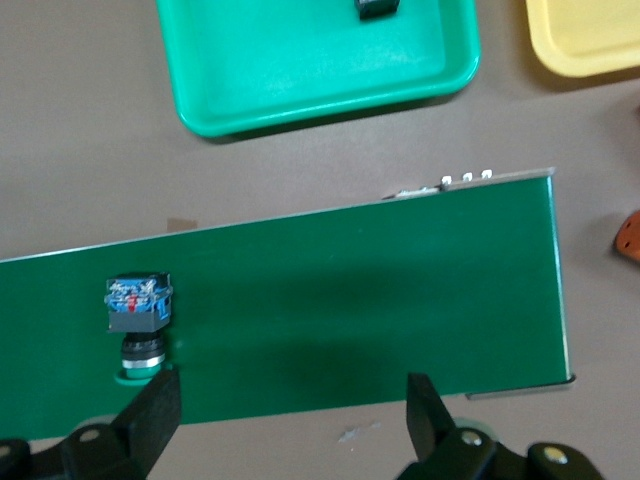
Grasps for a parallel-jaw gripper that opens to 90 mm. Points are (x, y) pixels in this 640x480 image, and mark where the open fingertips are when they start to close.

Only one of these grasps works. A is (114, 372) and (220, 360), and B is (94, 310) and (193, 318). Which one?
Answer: B

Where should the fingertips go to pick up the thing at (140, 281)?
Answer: [[93, 313], [194, 320]]

